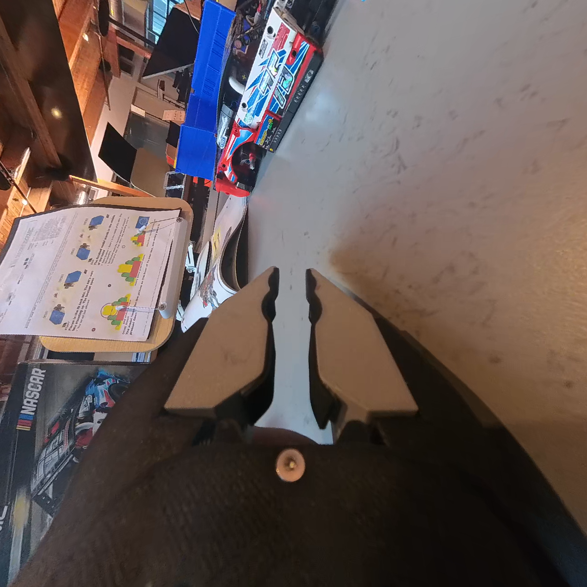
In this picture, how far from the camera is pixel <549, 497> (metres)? 0.060
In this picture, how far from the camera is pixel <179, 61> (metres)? 0.756
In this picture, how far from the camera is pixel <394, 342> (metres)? 0.084
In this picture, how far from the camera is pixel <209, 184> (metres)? 2.086
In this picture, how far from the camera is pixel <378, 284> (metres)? 0.118
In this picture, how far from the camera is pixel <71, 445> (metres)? 0.417
